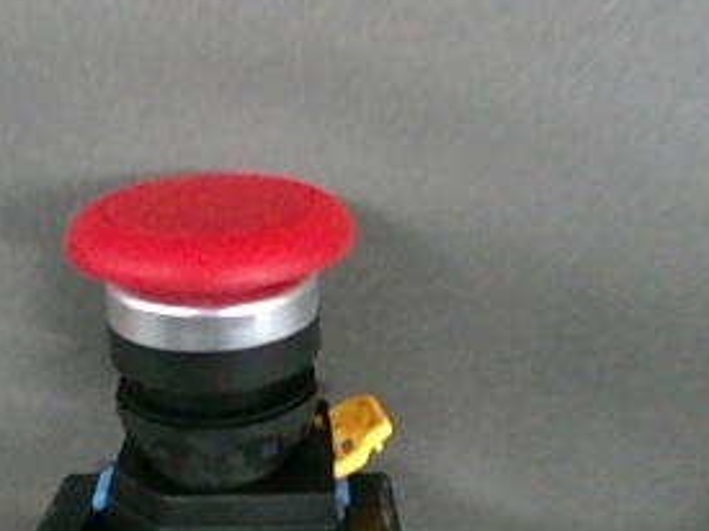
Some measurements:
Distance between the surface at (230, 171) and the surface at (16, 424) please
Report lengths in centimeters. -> Roughly 5.6 cm.
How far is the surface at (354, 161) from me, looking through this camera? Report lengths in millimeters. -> 158 mm, roughly.
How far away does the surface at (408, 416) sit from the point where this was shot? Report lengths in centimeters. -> That's 17.1 cm.
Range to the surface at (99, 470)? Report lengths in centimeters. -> Around 17.0 cm.
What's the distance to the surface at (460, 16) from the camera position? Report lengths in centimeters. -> Depth: 15.3 cm.
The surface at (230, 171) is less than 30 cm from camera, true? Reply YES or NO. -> YES
